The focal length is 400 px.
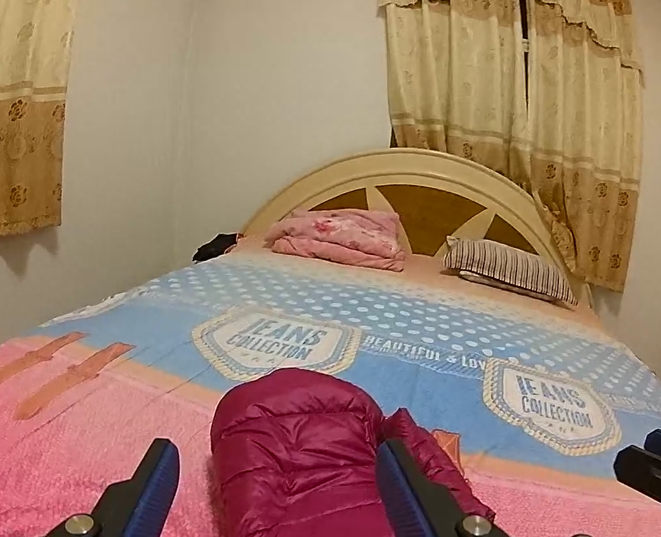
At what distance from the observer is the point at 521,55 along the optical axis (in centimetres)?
163.9

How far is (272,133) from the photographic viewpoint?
2067mm

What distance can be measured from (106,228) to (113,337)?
129.2 centimetres

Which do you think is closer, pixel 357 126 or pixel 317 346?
pixel 317 346

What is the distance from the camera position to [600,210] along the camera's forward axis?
5.458 feet

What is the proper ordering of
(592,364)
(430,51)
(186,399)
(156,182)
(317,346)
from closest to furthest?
(186,399) < (317,346) < (592,364) < (430,51) < (156,182)

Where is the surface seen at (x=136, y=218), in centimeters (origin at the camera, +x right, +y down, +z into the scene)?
(-99.5, -29.6, 192.0)

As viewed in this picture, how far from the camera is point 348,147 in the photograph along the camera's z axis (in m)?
1.99

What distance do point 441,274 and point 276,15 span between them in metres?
1.67

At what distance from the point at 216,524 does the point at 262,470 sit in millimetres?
77

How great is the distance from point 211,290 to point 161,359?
419 mm

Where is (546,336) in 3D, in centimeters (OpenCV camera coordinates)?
(64.0, 16.7, 104.7)

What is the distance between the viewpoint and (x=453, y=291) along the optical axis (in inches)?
53.97

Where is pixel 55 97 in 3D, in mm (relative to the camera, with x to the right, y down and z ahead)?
(-1019, -738, 1200)

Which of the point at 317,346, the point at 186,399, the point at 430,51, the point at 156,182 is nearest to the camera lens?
the point at 186,399

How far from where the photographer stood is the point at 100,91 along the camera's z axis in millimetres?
1500

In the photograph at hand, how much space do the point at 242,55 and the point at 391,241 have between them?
138.3 cm

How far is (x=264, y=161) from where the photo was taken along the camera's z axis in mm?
2096

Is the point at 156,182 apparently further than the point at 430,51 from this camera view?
Yes

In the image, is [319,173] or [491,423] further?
[319,173]

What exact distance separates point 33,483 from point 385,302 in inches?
36.69

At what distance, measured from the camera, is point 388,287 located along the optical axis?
1.27 meters

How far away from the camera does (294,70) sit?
1.98 m
